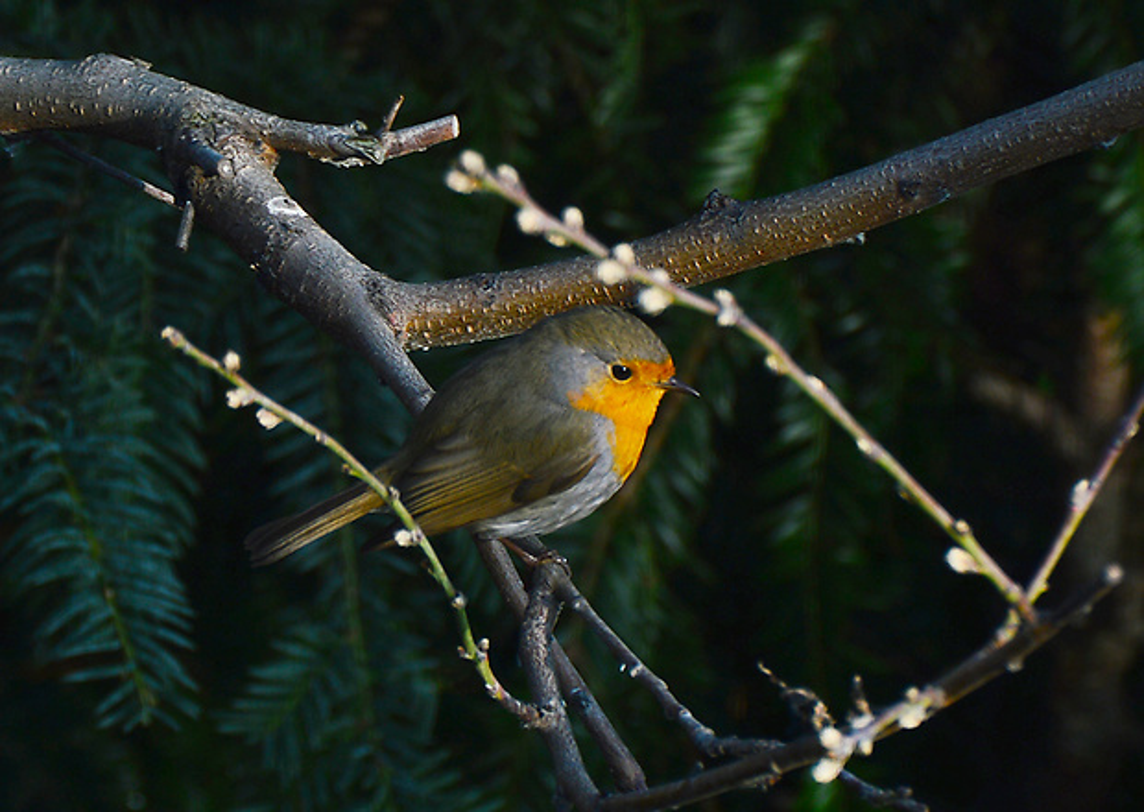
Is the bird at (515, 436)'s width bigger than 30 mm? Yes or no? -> yes
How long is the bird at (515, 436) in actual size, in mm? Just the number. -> 125
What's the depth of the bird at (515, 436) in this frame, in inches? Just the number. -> 19.2
